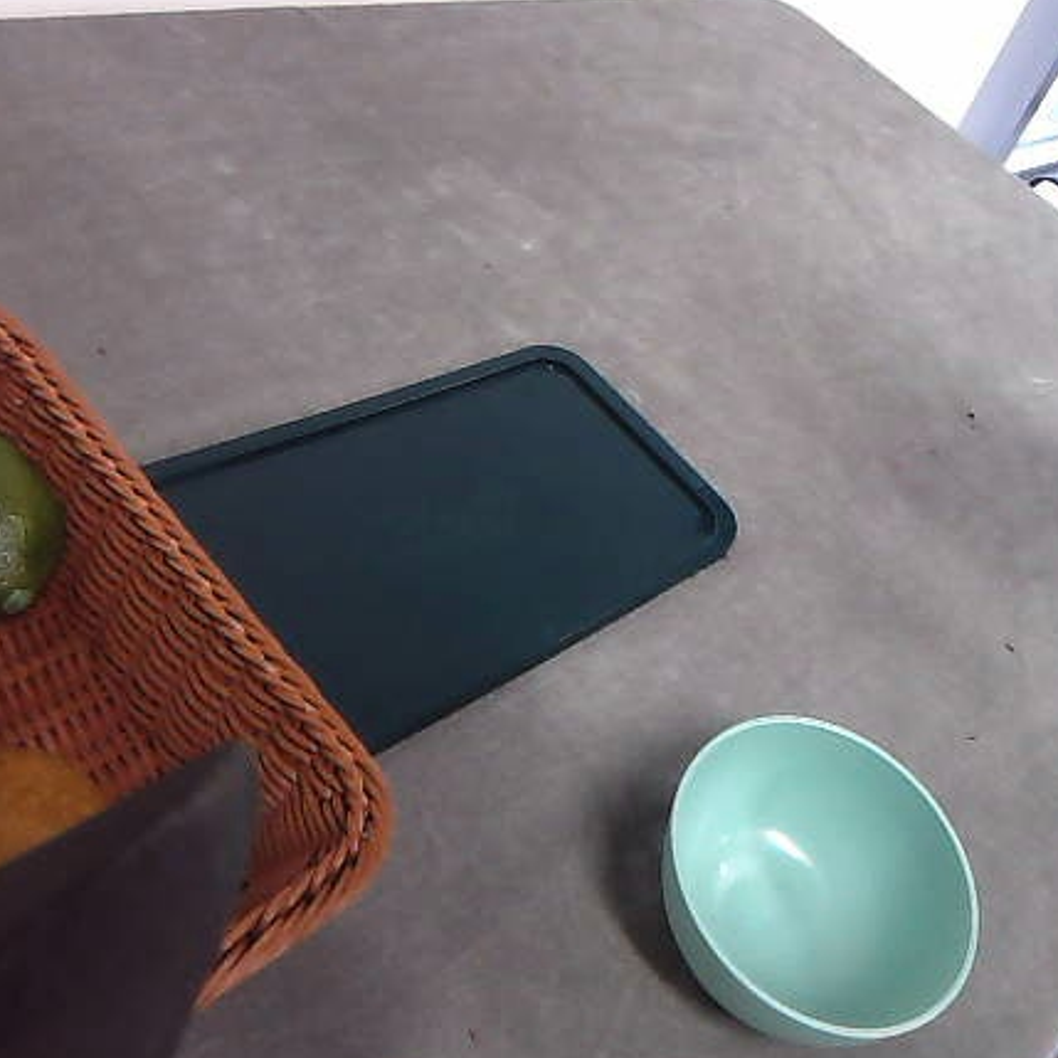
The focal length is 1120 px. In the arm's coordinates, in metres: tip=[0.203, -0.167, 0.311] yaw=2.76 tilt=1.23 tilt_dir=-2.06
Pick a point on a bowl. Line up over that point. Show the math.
Bowl: at (820, 889)
Going straight down, the gripper lands: below the picture
Error right in the picture ≈ 0.143 m
Error up in the picture ≈ 0.163 m
Picture right, in the arm's axes = (cos(yaw), sin(yaw)) = (cos(2.76), sin(2.76)) = (-0.928, 0.372)
Picture up, in the arm's axes = (-sin(yaw), cos(yaw)) = (-0.372, -0.928)
Move = error right * picture right + error up * picture up = 0.143 * (-0.928, 0.372) + 0.163 * (-0.372, -0.928) = (-0.193, -0.098) m
Goal = tip + move = (0.203, -0.167) + (-0.193, -0.098) = (0.010, -0.265) m
Distance to move = sqrt((-0.193)^2 + (-0.098)^2) = 0.216 m
Lined up to begin with (within 0.02 m)? 0.216 >= 0.02, so no
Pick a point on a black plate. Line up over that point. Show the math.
Black plate: at (430, 533)
Going straight down, the gripper lands: below the picture
Error right in the picture ≈ -0.038 m
Error up in the picture ≈ 0.302 m
Picture right, in the arm's axes = (cos(yaw), sin(yaw)) = (cos(2.76), sin(2.76)) = (-0.928, 0.372)
Picture up, in the arm's axes = (-sin(yaw), cos(yaw)) = (-0.372, -0.928)
Move = error right * picture right + error up * picture up = -0.038 * (-0.928, 0.372) + 0.302 * (-0.372, -0.928) = (-0.077, -0.294) m
Goal = tip + move = (0.203, -0.167) + (-0.077, -0.294) = (0.126, -0.461) m
Distance to move = sqrt((-0.077)^2 + (-0.294)^2) = 0.304 m
Lined up to begin with (within 0.02 m)? 0.304 >= 0.02, so no
